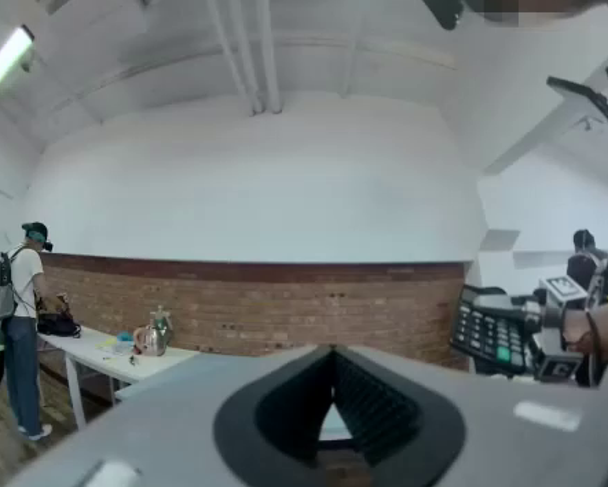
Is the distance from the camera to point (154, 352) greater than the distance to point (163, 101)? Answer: No.
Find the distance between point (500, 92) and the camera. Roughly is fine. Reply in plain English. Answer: From the lens, point (500, 92) is about 92 centimeters away.
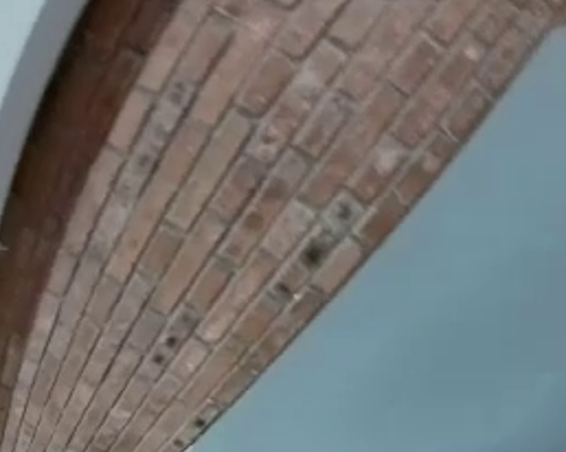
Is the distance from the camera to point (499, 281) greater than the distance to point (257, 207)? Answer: No.
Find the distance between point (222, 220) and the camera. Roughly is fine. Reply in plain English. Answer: From the lens, point (222, 220) is about 61 centimeters away.
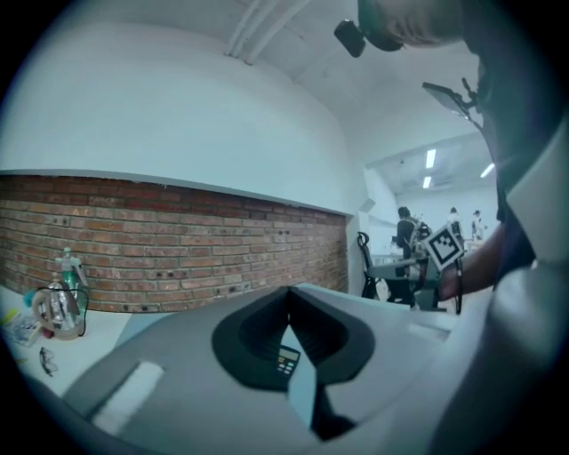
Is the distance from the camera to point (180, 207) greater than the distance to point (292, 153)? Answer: No.
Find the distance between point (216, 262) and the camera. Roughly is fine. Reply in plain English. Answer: From the lens, point (216, 262) is about 69 centimeters away.
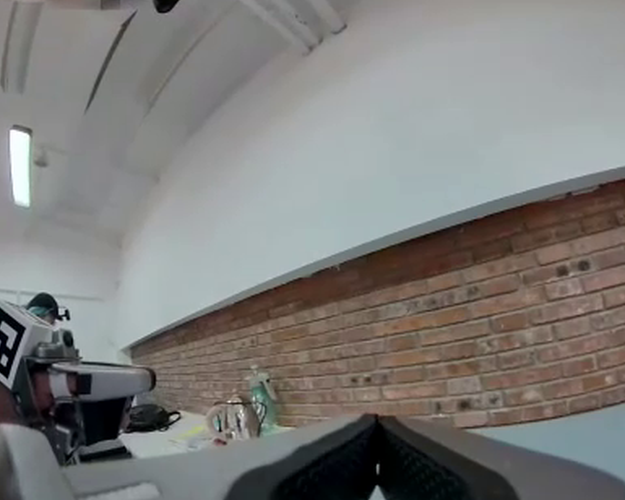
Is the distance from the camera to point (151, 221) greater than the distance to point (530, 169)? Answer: Yes.
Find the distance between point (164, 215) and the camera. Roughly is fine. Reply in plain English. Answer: From the lens, point (164, 215) is about 216 centimeters away.
